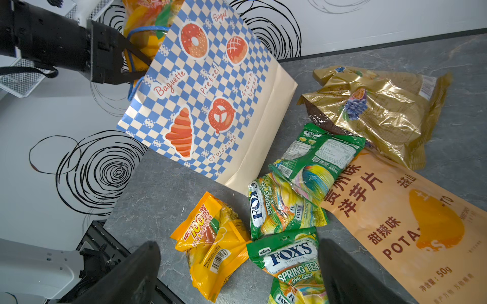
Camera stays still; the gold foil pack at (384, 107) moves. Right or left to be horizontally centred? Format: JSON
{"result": "left"}

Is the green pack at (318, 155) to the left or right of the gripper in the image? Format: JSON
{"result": "right"}

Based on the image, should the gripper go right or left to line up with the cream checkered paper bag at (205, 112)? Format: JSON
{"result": "left"}

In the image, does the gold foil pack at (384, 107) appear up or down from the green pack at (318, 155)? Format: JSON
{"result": "up"}

